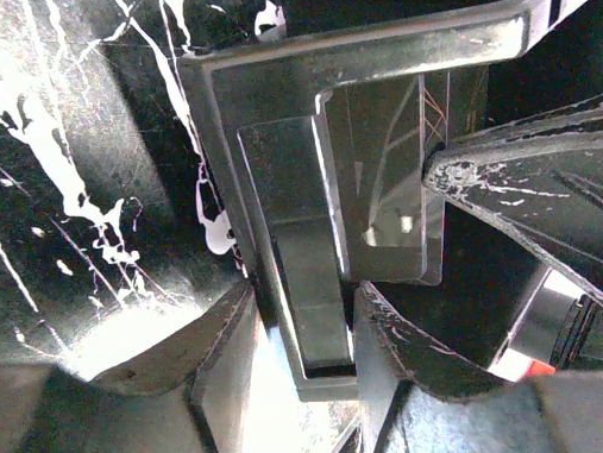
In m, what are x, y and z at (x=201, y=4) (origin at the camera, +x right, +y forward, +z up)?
(-0.026, 0.122, 0.058)

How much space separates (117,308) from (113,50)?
6.8cm

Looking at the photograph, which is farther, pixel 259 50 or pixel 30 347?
pixel 30 347

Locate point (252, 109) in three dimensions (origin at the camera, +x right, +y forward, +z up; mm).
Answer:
(-10, 96, 24)

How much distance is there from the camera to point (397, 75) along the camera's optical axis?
0.090m

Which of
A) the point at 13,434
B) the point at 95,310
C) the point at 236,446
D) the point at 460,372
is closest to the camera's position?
the point at 13,434

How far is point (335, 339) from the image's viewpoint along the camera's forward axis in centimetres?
14.0

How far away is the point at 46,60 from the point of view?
3.88 inches

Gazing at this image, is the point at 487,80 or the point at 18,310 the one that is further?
the point at 487,80

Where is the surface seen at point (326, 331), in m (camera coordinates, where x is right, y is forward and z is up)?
(0.008, 0.138, -0.031)

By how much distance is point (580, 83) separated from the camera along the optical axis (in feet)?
0.675

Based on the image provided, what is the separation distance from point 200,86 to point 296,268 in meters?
0.053

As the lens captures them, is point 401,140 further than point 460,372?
Yes

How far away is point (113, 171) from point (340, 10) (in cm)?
7.1

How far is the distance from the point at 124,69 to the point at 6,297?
6.0cm

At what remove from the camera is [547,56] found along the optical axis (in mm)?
207

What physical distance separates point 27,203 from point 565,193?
130 millimetres

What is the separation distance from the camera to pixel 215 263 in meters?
0.154

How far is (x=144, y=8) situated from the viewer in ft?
0.363

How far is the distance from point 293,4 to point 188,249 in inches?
3.04

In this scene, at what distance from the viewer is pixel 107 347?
5.19 inches

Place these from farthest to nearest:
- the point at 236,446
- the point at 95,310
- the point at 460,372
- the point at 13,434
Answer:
the point at 95,310
the point at 236,446
the point at 460,372
the point at 13,434

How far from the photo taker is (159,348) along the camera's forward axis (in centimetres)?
8.7
